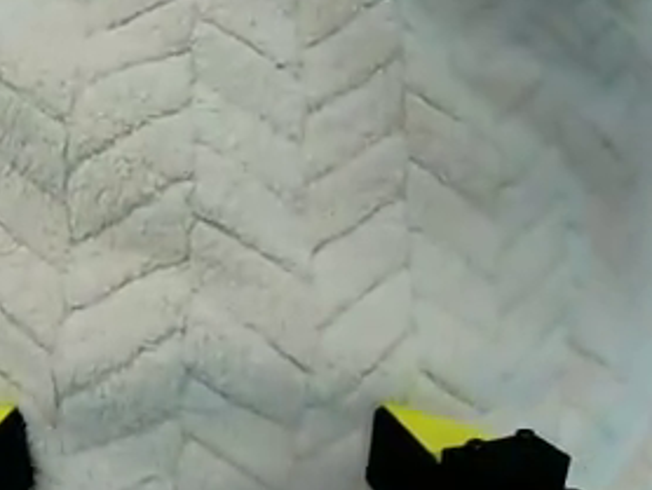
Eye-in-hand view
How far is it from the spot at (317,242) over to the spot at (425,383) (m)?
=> ~0.042m
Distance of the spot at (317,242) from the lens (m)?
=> ~0.108m
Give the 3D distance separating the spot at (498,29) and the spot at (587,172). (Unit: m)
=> ~0.049m
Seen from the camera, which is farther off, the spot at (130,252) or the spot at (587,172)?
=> The spot at (587,172)
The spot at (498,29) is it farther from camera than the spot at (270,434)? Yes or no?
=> Yes
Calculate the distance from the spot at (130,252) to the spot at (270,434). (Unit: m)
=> ~0.049m
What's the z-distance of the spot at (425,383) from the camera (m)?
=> ~0.113m
